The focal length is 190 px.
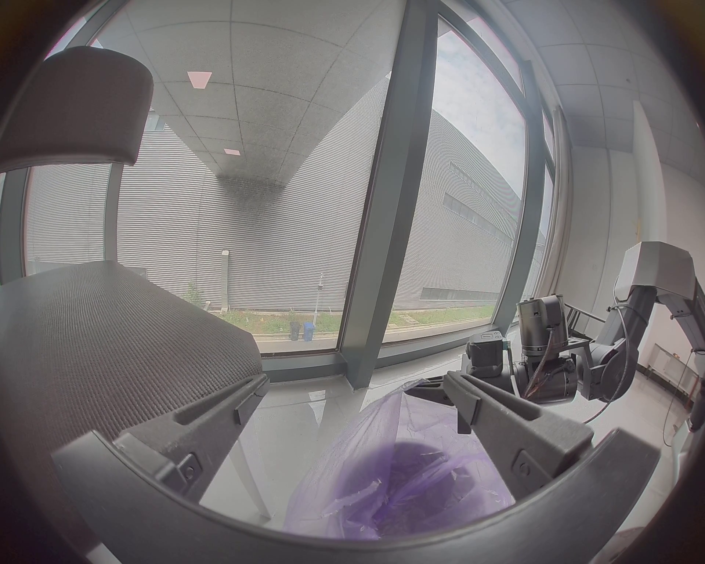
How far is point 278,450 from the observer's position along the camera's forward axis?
0.36 meters

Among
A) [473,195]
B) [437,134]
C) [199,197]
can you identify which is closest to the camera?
[199,197]

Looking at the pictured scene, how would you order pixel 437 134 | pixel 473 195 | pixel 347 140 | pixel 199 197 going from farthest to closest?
pixel 473 195
pixel 437 134
pixel 347 140
pixel 199 197

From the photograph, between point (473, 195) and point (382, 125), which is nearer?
point (382, 125)

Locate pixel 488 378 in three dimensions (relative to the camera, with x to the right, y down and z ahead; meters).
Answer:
(0.187, 0.130, 0.208)

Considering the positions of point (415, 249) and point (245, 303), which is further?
point (415, 249)

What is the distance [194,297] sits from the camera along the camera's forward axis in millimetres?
473

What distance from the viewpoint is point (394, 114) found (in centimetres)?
49.6

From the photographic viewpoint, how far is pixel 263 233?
521 mm

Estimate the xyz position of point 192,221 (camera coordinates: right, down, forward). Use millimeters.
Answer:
(-443, -171, 419)

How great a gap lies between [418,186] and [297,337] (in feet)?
2.10

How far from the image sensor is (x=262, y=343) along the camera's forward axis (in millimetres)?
610

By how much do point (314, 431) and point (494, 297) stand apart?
1.57 m

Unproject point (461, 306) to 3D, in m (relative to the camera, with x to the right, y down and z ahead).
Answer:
(0.680, 0.148, 1.081)

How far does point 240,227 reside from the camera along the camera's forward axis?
48.7 cm

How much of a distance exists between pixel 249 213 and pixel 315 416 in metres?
0.62

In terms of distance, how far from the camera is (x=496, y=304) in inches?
54.71

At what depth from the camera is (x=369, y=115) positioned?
52.7cm

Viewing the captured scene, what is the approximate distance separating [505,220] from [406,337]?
1.11 metres

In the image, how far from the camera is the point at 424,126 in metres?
0.45

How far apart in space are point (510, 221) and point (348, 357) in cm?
149.5

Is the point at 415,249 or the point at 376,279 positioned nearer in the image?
the point at 376,279

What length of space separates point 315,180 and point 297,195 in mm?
75
